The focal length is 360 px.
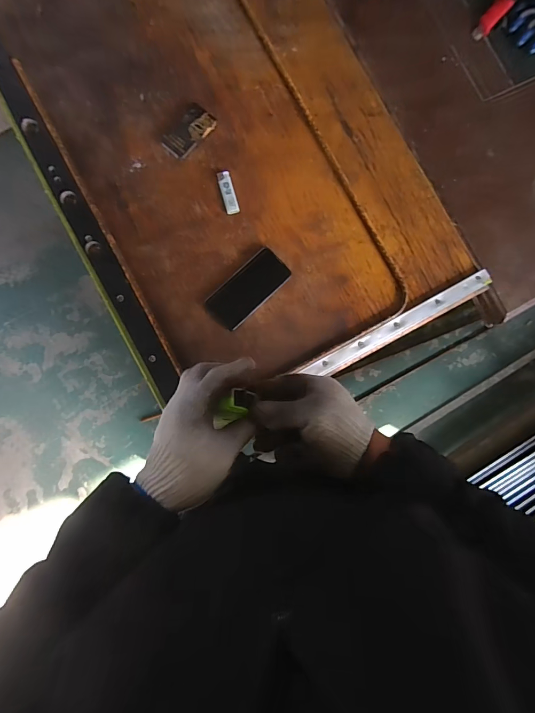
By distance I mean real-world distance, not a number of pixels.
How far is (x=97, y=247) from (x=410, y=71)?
709 millimetres

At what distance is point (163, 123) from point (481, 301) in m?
0.710

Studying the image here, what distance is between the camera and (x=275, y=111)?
2.274ft

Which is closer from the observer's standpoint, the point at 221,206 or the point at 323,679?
the point at 323,679

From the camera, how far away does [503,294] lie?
70.6cm

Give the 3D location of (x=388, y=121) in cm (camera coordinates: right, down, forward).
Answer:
(24.4, -47.1, 71.6)

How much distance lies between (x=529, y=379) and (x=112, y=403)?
1.676 metres

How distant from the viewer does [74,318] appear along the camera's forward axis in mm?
1356

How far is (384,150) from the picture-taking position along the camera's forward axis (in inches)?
27.86

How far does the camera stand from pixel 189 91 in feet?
2.238

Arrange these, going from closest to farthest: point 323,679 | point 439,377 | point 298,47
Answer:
point 323,679
point 298,47
point 439,377

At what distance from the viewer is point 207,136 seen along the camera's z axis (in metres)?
0.670

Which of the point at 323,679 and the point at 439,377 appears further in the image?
the point at 439,377

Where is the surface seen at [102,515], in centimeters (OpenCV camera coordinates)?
(-15.4, 14.9, 33.3)

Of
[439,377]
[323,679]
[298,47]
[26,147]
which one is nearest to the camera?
[323,679]

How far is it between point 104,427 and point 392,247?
1.154 m

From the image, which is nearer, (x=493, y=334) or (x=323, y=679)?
(x=323, y=679)

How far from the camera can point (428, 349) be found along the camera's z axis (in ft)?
4.806

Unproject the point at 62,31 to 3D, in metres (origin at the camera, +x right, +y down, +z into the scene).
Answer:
(-0.390, -0.617, 0.678)

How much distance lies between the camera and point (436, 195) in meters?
0.706

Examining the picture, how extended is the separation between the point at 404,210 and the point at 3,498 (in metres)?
1.541

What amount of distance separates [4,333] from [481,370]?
1.883 meters

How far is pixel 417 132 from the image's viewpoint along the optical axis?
0.718 m
